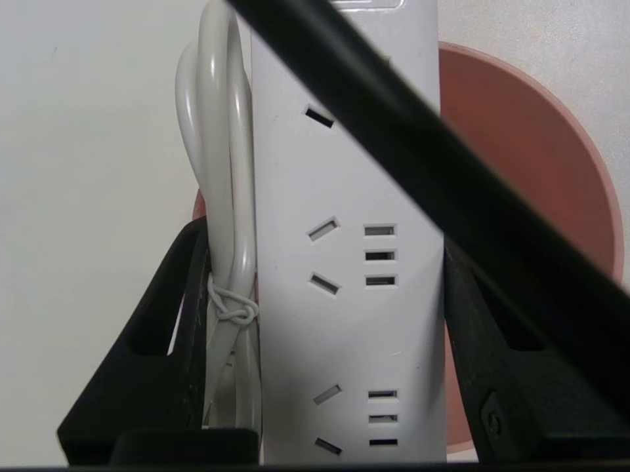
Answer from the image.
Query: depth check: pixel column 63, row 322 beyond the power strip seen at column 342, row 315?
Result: yes
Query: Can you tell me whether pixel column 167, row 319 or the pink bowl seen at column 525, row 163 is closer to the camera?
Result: pixel column 167, row 319
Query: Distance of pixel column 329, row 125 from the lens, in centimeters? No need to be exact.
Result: 11 cm
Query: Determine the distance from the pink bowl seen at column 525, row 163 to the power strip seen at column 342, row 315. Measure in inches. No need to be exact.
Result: 4 in
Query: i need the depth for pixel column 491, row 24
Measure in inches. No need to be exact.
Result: 9 in
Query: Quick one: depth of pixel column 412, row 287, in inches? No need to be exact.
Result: 4 in
